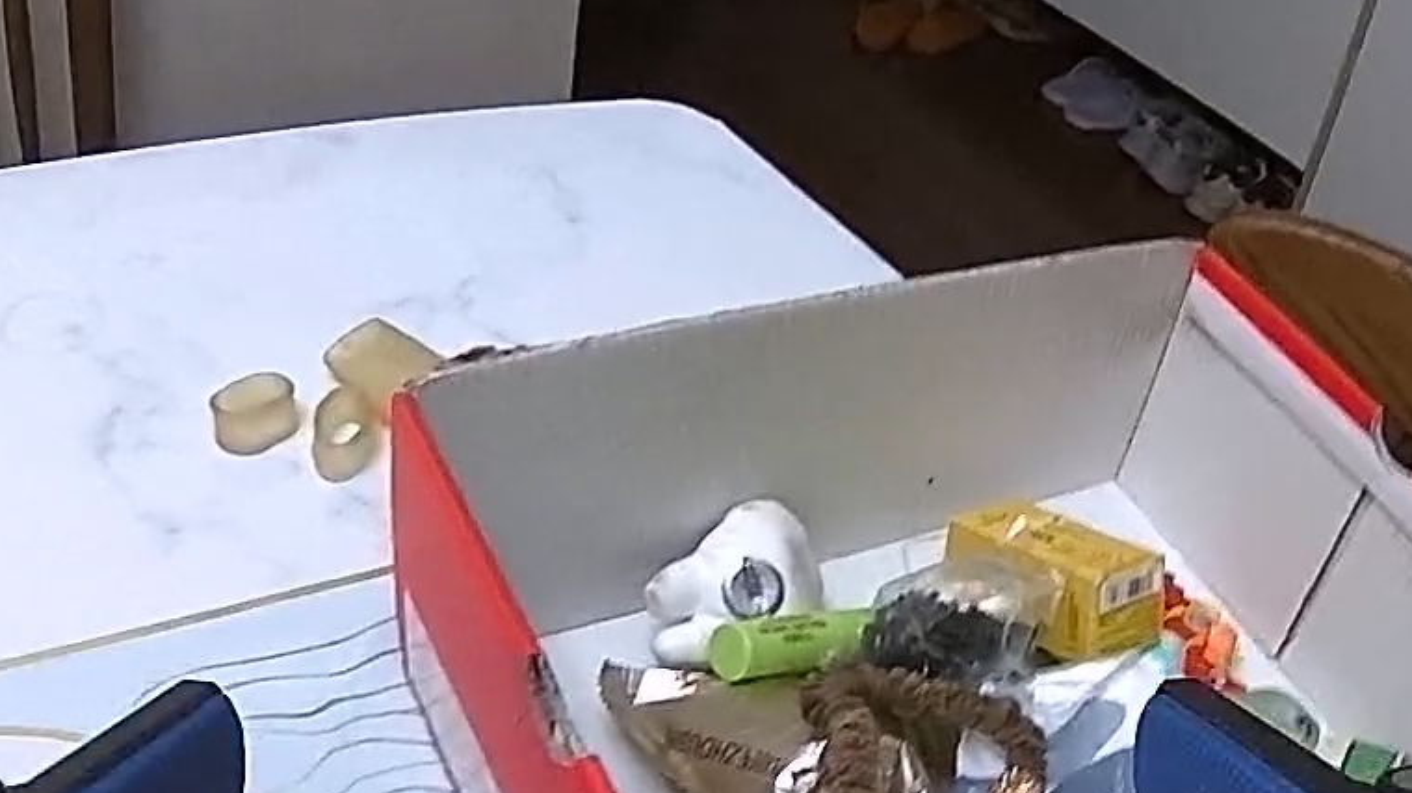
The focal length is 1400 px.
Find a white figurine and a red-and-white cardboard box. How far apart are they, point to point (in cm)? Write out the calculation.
White figurine: at (753, 569), depth ≈ 40.6 cm
Red-and-white cardboard box: at (1145, 392), depth ≈ 48.8 cm
Difference across the image ≈ 15.5 cm
Depth difference = 48.8 - 40.6 = 8.2 cm
Distance = √(difference across the image² + depth difference²) = √(15.5² + 8.2²) = 17.5 cm
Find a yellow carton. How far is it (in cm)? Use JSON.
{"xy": [1102, 611], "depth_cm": 38.7}
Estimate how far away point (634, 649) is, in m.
0.421
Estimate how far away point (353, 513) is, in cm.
45.5
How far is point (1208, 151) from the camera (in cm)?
228.9
